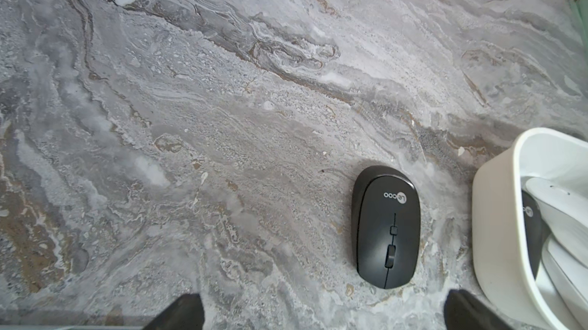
**Question:** Which is closer to the hand's fingertips, the black mouse at (385, 203) or the white storage box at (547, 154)? Tell me briefly.
**Answer:** Should be the black mouse.

